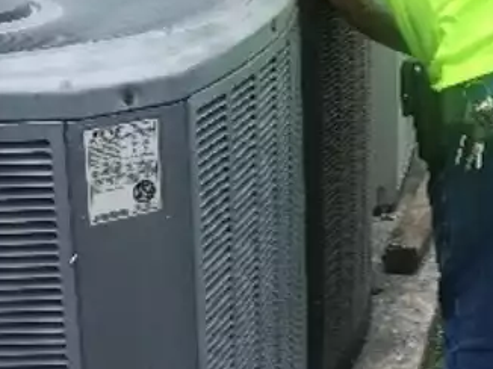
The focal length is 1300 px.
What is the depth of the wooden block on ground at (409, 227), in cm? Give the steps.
Opposite edges: (424, 178), (388, 274)
Physical size ~ 31.9 cm
Size in pixels = sqrt((424 - 388)**2 + (274 - 178)**2) = 103 px
Distance = focal length * physical size / size in pixels = 1300 * 31.9 / 103 = 402.6 cm
